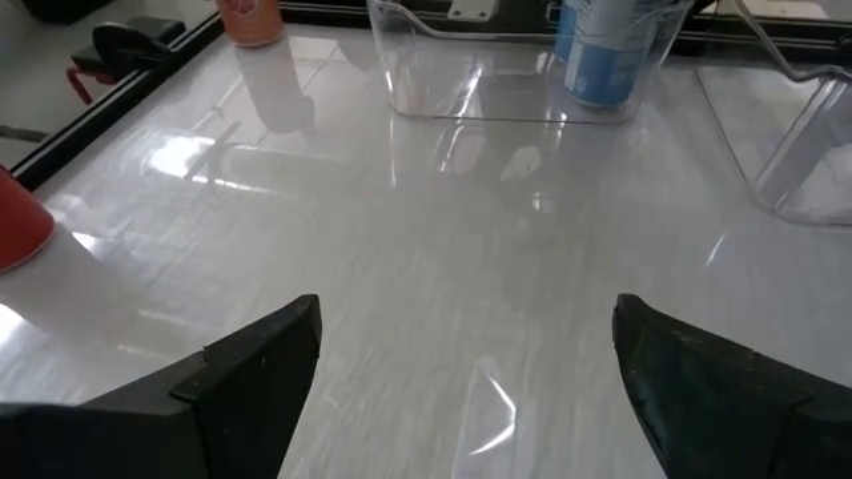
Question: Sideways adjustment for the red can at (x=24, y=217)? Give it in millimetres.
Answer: left by 297

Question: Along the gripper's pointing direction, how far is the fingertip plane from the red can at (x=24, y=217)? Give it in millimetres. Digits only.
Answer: 192

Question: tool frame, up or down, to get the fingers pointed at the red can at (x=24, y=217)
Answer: down

